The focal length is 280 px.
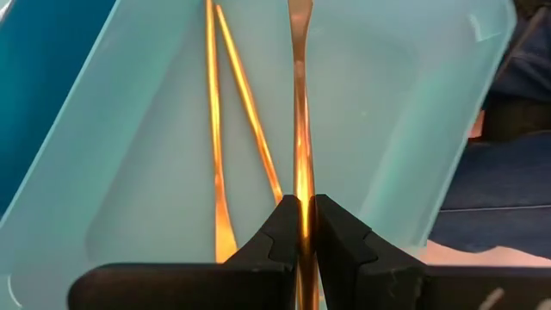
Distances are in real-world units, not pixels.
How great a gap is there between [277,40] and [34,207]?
202 millimetres

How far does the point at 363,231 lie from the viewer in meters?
0.07

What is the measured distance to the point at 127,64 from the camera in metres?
0.19

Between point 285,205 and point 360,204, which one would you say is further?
point 360,204

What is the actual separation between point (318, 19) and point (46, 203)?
0.759 feet

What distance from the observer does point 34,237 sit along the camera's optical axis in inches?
7.34

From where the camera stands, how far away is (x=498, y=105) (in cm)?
45.6

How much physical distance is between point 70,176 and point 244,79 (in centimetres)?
13.7

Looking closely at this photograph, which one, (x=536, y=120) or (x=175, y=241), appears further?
(x=536, y=120)

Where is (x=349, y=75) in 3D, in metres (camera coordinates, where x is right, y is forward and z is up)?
(0.054, 0.209, 0.062)

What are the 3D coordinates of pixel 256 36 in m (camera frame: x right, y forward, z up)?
(-0.016, 0.200, 0.087)

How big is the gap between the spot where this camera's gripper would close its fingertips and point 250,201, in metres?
0.10

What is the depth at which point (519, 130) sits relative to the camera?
43.5cm

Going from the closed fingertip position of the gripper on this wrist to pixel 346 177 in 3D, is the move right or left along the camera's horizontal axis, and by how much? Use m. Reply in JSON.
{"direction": "right", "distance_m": 0.041}

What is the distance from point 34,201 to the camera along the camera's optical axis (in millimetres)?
185

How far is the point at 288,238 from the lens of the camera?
0.227 feet

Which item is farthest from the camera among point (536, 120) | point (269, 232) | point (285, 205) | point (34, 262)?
point (536, 120)

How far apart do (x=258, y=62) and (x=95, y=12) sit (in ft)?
0.37

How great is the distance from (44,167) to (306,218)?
0.19 meters

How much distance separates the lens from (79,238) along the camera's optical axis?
0.616 feet

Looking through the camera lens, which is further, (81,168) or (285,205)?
(81,168)

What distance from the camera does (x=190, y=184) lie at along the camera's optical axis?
0.19 meters

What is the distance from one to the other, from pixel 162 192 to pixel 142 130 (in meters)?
0.04

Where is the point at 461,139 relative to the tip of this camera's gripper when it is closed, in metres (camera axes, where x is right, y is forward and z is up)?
(0.091, 0.043, 0.029)

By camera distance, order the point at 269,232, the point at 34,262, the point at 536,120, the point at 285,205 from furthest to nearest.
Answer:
the point at 536,120, the point at 34,262, the point at 285,205, the point at 269,232

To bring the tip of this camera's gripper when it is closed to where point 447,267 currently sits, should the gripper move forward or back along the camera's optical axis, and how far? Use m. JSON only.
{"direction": "back", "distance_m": 0.073}

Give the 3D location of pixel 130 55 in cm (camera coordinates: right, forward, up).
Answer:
(-10.3, 19.3, 7.1)
